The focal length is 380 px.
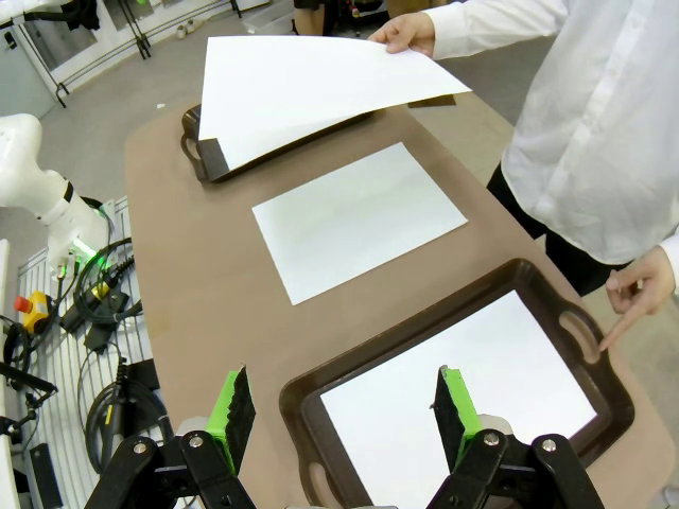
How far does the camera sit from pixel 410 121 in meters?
0.706

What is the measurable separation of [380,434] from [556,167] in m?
0.495

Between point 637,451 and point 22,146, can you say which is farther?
point 22,146

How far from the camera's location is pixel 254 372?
0.500m

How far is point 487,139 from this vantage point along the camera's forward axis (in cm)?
184.3

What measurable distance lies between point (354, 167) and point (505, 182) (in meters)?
0.351

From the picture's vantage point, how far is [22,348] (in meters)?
0.698

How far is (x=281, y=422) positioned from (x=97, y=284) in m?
0.599

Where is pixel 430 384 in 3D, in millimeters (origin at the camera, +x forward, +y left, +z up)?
(452, -109, -146)

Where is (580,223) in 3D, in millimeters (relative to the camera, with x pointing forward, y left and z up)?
(562, -407, 74)

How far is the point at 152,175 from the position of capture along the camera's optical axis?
2.455 feet

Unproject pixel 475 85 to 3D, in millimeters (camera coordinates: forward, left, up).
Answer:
(2114, -838, 1137)

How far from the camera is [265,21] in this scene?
2.951 meters

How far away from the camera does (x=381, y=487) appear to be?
39.7 cm

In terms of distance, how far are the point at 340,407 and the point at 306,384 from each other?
5.2 centimetres

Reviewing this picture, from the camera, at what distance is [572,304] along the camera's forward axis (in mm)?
446

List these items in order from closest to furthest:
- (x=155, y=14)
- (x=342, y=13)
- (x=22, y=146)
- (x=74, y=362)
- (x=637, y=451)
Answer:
(x=637, y=451) → (x=22, y=146) → (x=74, y=362) → (x=342, y=13) → (x=155, y=14)

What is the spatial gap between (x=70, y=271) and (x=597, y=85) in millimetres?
1118

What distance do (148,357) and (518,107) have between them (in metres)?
2.225

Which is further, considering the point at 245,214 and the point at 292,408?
the point at 245,214

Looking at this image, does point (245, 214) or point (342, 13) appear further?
point (342, 13)

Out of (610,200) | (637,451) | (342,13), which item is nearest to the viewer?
(637,451)

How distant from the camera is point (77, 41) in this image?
2933mm
